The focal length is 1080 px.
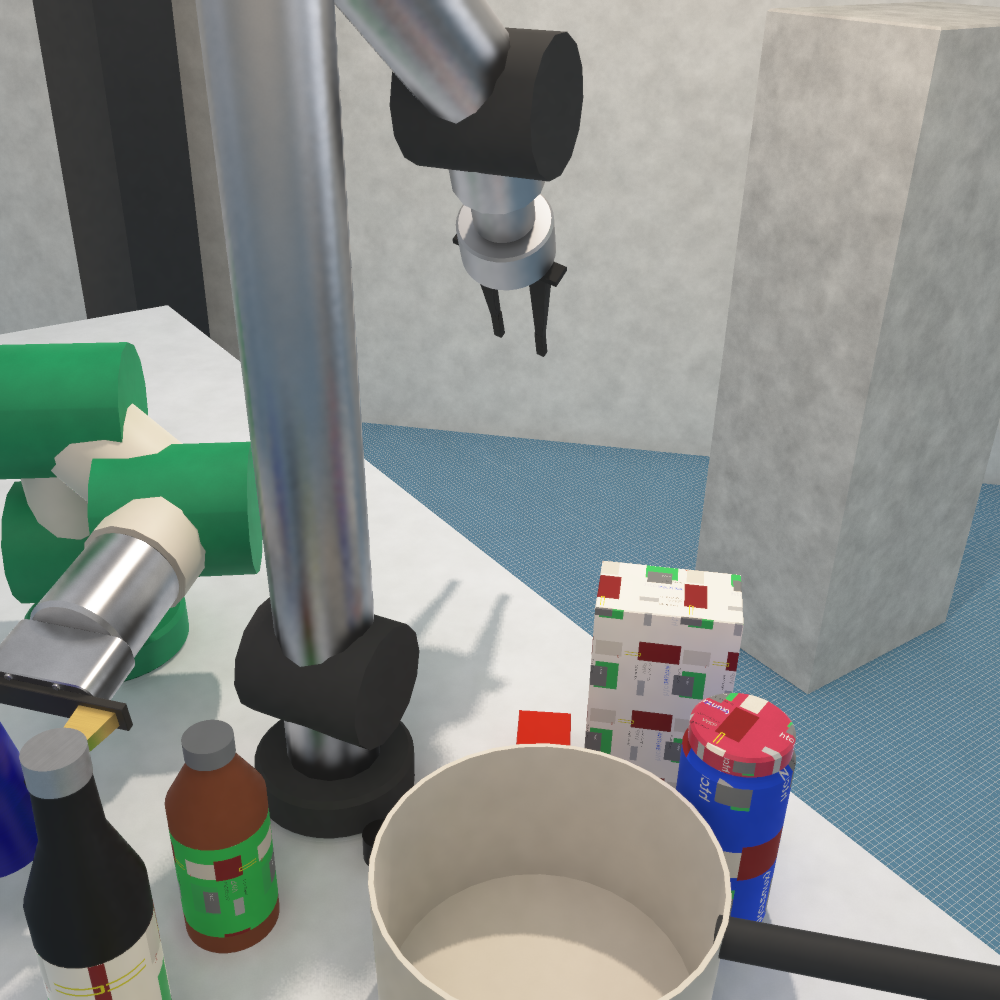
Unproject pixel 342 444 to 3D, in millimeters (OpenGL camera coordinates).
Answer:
(-94, 33, -644)

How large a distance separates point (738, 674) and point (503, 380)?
1173mm

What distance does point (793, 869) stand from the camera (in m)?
0.748

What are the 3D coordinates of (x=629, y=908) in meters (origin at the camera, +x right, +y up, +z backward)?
(0.085, -0.270, -0.711)

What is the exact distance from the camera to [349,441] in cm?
64.7

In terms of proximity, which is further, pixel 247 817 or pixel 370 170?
pixel 370 170

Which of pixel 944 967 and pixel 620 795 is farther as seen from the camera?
pixel 620 795

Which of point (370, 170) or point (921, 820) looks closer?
point (921, 820)

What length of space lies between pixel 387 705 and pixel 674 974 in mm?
253

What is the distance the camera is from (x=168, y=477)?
78.3cm

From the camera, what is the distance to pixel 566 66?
2.219 feet

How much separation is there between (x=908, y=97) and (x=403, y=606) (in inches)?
43.67

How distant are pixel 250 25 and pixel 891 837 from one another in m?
1.641

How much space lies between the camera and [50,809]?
50.4 cm

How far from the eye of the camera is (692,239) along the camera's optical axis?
268.6 centimetres

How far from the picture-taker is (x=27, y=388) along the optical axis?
0.781 metres

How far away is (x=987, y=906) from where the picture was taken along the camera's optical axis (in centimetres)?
163.2
